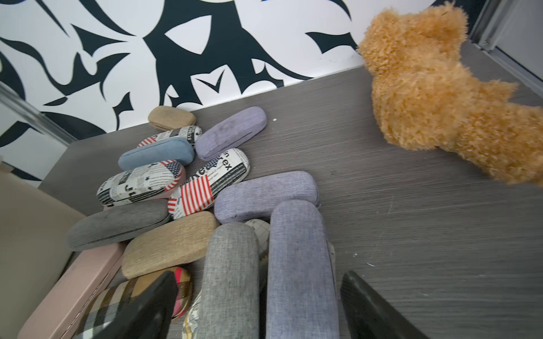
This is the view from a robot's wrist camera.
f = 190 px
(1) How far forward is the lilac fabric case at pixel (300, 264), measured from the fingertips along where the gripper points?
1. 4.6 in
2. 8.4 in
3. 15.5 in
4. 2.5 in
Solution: 4. 2.5 in
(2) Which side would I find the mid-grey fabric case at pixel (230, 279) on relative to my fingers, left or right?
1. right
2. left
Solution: 2. left
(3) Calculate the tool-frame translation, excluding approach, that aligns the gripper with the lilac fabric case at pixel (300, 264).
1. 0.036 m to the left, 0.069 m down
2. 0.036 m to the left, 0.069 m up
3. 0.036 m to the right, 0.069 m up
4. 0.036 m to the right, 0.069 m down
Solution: 4. 0.036 m to the right, 0.069 m down
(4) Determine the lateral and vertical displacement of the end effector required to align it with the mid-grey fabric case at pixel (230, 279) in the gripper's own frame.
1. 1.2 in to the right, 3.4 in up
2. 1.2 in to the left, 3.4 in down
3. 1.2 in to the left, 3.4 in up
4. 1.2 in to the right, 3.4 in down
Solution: 2. 1.2 in to the left, 3.4 in down
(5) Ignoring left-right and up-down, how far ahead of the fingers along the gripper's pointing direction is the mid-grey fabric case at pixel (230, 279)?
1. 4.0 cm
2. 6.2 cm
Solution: 2. 6.2 cm
